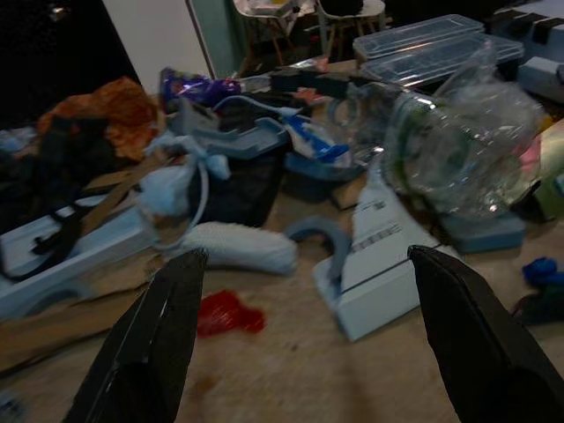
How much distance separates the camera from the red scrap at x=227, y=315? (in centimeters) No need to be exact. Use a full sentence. From the lens, the red scrap at x=227, y=315 is about 22 cm away.
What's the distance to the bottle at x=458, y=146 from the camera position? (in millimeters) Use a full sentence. Seen from the camera, the bottle at x=458, y=146 lies at a depth of 212 mm.
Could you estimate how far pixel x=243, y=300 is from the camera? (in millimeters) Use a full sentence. From the lens, pixel x=243, y=300 is about 229 mm away.
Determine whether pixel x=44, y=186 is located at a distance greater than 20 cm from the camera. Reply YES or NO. YES
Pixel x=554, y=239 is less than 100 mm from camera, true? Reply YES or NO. NO
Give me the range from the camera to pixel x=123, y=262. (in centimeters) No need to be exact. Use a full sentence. Pixel x=123, y=262 has a depth from the camera of 28 cm.
